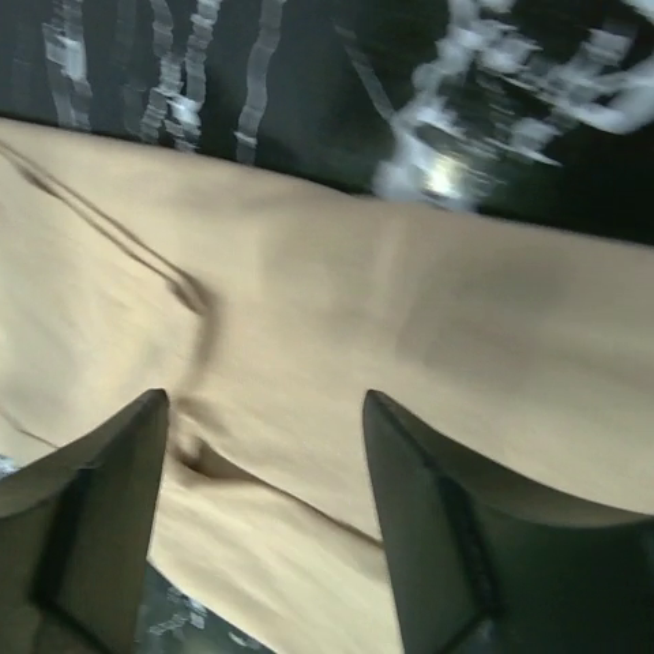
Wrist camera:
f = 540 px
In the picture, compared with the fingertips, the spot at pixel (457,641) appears lower.
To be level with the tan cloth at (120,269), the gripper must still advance 0.090 m.
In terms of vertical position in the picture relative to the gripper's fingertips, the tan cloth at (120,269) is further up.
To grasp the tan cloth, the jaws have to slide left.
